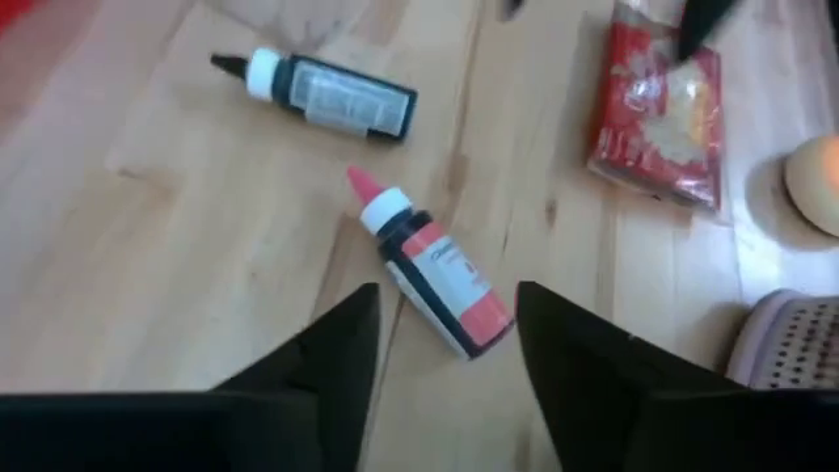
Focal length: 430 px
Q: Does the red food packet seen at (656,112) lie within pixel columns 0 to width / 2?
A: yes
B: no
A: B
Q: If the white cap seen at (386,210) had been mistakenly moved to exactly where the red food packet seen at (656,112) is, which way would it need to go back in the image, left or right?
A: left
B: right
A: A
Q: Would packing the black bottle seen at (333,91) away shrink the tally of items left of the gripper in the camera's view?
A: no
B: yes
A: B
